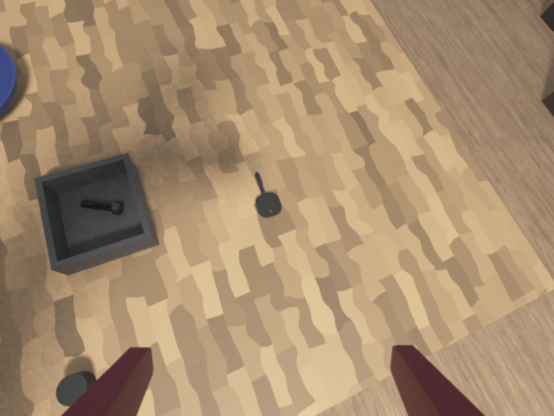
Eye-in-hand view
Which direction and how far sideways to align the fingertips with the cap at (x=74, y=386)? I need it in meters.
0.165m left, roughly.
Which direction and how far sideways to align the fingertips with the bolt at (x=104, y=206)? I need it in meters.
0.171m left, roughly.
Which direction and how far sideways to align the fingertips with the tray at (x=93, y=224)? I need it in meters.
0.183m left, roughly.
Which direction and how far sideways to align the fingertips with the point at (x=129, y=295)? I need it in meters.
0.139m left, roughly.
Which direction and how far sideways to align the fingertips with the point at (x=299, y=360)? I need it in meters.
0.025m right, roughly.
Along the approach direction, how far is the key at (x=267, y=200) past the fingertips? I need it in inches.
Still 11.0in.
